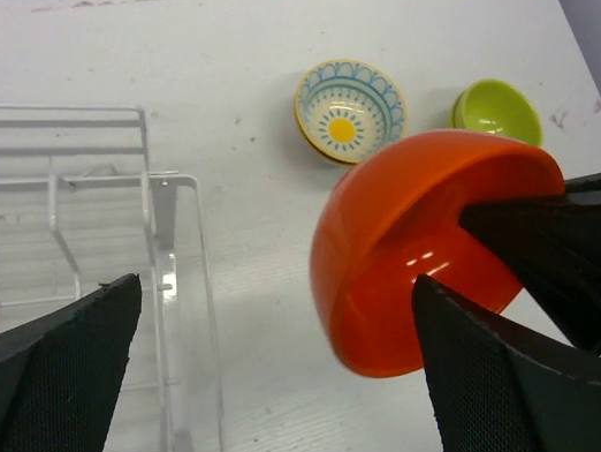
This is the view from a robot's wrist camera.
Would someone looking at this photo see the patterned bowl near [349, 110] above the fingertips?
yes

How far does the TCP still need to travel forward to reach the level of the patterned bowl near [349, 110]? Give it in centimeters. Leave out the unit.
36.8

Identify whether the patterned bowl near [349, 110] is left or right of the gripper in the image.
right

